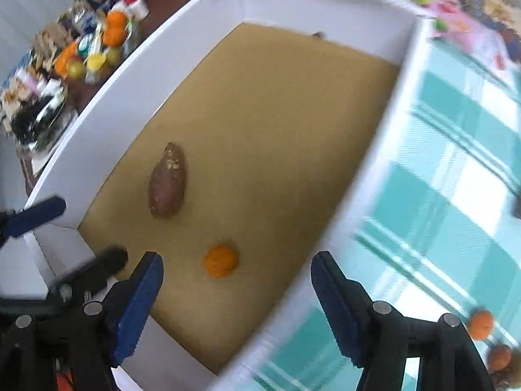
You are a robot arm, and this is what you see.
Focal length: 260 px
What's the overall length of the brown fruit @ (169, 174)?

3.5 inches

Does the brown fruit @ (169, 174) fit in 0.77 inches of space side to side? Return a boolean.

False

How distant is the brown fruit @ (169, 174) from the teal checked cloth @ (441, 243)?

12.1 inches

